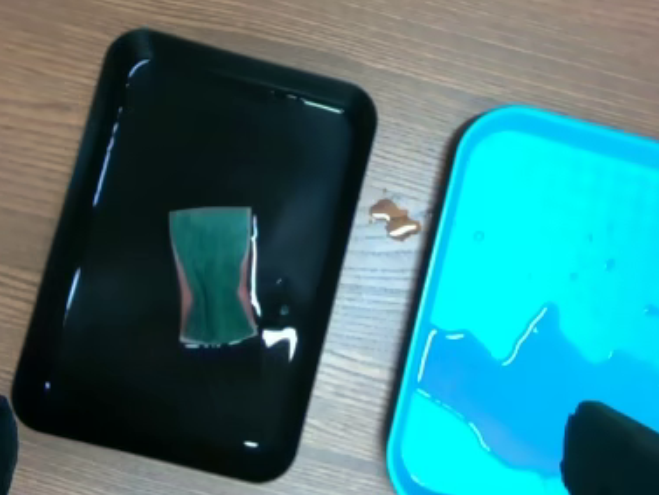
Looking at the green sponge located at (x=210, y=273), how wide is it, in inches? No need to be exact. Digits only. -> 2
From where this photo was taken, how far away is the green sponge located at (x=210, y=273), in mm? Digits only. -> 385
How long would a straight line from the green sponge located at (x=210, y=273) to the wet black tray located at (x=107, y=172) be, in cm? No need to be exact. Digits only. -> 11
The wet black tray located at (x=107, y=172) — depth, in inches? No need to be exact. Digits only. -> 16
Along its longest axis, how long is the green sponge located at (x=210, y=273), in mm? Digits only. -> 94
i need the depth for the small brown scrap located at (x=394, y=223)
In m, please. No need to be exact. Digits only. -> 0.42
